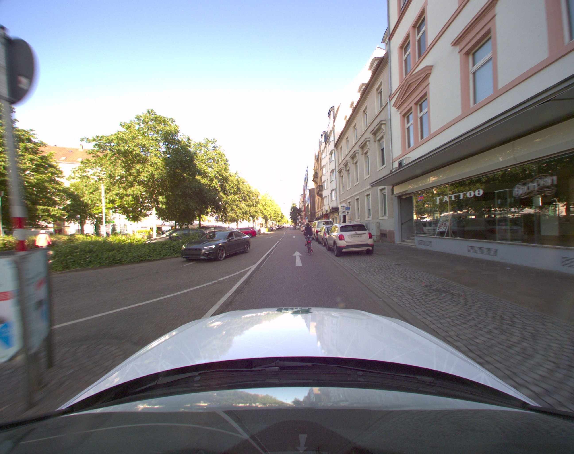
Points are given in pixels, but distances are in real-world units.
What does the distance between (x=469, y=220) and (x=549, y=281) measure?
10.1 meters

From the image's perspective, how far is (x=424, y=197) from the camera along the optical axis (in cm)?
1293

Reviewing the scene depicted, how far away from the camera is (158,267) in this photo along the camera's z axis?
27.2 ft

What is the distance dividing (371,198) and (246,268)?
516 inches

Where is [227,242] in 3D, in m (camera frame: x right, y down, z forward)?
(-3.11, 0.81, 10.49)

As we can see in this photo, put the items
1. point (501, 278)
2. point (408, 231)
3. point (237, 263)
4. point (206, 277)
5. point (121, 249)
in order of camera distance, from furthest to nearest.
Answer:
1. point (408, 231)
2. point (121, 249)
3. point (237, 263)
4. point (206, 277)
5. point (501, 278)

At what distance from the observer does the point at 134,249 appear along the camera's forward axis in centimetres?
1036

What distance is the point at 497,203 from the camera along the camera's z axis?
13.0 m

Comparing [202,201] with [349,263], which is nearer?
[349,263]

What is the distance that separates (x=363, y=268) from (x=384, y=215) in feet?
31.6

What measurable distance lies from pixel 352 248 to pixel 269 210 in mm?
57347

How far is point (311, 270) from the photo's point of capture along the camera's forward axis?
23.8 feet

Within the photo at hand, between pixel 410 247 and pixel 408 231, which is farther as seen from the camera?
pixel 408 231

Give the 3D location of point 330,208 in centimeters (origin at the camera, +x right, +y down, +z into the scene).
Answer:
(564, -239, 3051)

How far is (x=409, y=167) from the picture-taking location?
9.11 m

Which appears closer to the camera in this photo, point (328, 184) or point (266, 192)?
point (328, 184)

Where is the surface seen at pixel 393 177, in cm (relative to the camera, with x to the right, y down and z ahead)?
(527, -246, 1108)

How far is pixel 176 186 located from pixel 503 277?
17.6 metres

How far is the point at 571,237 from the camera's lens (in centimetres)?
715

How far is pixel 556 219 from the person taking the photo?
8.39 meters

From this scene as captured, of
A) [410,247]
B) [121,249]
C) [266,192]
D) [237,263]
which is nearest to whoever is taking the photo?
[237,263]

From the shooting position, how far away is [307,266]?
26.5 ft

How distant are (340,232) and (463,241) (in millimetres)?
4660
